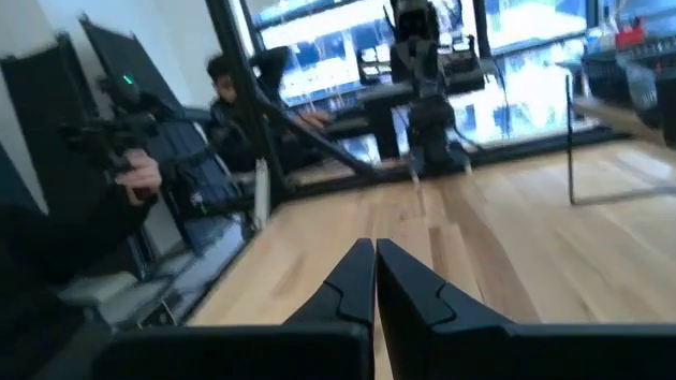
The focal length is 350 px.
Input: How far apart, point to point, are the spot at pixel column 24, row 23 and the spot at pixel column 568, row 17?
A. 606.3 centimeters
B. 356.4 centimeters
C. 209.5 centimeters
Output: B
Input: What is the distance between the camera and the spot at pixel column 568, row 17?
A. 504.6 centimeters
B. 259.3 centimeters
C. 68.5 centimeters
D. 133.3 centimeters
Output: B
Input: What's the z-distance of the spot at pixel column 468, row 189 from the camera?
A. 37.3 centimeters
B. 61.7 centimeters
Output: B
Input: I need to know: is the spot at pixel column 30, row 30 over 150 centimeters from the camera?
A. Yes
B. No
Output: A
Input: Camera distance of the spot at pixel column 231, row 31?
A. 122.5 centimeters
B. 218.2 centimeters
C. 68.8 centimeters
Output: C
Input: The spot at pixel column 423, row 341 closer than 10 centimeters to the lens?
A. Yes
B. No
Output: A
